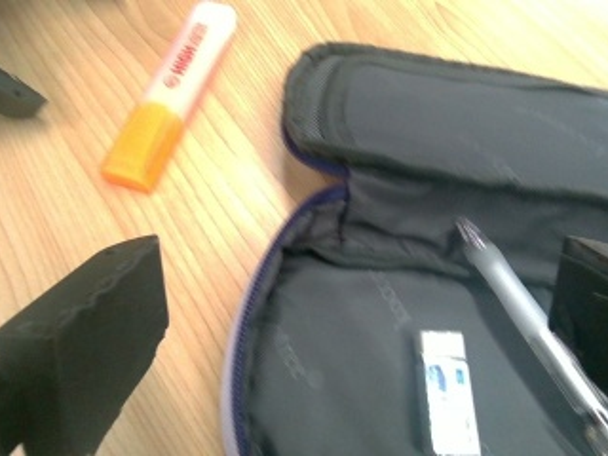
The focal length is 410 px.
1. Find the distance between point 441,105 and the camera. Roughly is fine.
The depth of point 441,105 is 20 centimeters.
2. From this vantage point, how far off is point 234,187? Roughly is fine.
The z-distance from the camera to point 234,187 is 20 centimeters.
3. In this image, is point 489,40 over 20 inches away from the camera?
No.
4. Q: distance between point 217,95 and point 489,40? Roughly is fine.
The straight-line distance between point 217,95 and point 489,40 is 17 centimeters.
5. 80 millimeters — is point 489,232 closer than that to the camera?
No.
